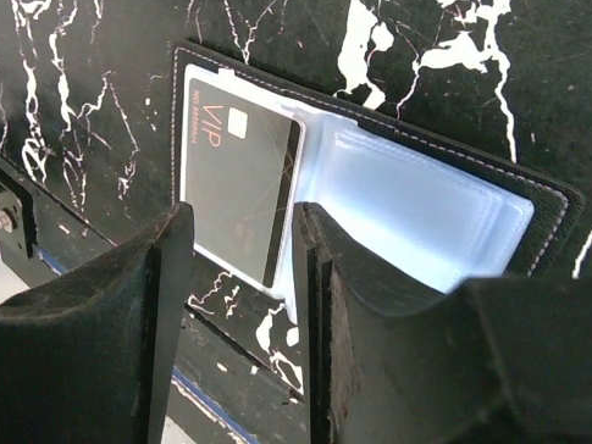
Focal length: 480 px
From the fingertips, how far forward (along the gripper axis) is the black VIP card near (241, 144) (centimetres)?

4.3 cm or so.

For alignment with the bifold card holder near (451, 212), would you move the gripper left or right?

The answer is right.

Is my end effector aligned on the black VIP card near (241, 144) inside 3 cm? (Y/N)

Y.

